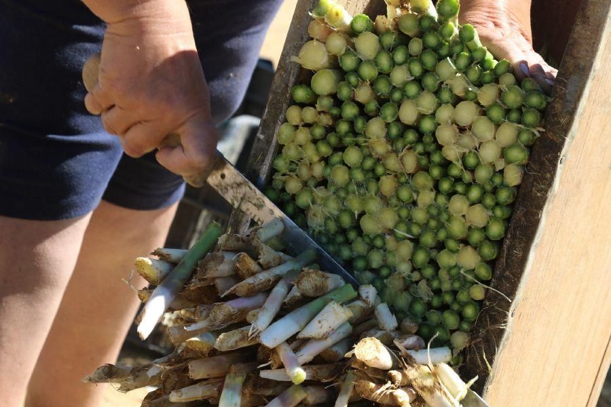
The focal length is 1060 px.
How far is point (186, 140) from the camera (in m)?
0.890
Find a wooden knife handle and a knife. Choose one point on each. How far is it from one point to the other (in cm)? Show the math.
Wooden knife handle: pixel (166, 142), depth: about 91.3 cm
Knife: pixel (239, 190), depth: about 91.5 cm
Difference across the image: about 7.6 cm
Depth difference = 91.5 - 91.3 = 0.2 cm
Total distance = sqrt(difference across the image^2 + depth difference^2) = sqrt(7.6^2 + 0.2^2) = 7.6 cm
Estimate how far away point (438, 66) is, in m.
0.832
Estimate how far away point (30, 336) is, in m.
0.991
